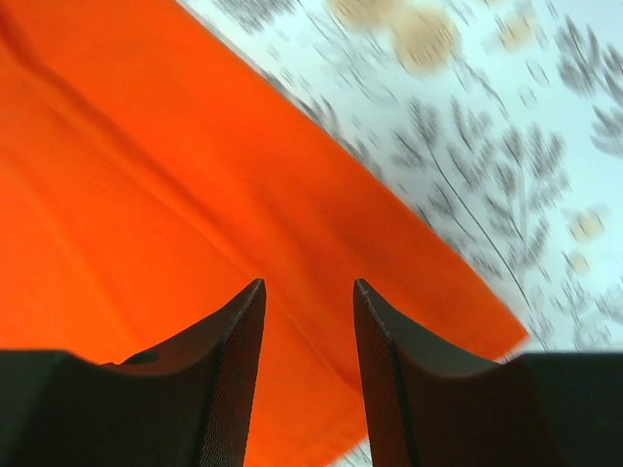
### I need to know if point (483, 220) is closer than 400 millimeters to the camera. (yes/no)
Yes.

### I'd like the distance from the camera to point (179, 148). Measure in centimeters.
Estimated at 22.9 centimeters.

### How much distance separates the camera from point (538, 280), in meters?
Roughly 0.195 meters from the viewpoint.

